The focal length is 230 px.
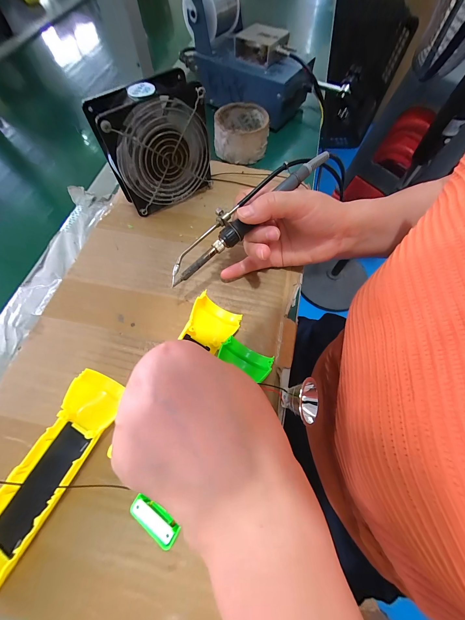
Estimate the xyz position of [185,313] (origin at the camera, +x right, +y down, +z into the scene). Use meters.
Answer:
(-0.054, 0.004, 0.266)

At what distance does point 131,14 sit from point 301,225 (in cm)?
47.5

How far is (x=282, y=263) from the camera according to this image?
0.285 meters

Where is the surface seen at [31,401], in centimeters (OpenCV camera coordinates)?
(-19.5, 8.8, 22.6)

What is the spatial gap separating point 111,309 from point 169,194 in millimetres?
173

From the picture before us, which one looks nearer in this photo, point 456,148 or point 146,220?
point 146,220

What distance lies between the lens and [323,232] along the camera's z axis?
24.1 centimetres

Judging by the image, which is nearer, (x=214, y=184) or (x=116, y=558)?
(x=116, y=558)

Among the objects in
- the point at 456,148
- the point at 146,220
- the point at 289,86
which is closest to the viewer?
the point at 146,220

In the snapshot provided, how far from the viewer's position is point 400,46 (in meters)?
1.125

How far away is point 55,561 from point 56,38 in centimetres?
217.9

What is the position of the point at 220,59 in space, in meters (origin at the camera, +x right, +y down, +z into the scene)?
(-0.020, -0.427, 0.397)

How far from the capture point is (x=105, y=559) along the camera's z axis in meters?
0.177

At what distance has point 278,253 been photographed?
0.278 meters

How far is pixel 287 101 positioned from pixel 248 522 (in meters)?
0.523

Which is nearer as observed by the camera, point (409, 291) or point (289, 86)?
point (409, 291)

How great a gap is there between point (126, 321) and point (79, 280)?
0.293 feet

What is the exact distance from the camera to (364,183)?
1.039 m

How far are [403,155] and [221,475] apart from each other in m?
1.381

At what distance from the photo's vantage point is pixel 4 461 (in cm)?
20.4

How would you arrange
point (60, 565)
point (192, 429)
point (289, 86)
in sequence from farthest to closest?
point (289, 86), point (60, 565), point (192, 429)

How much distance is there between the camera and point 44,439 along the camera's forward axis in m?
0.197

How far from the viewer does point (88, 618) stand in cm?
16.5
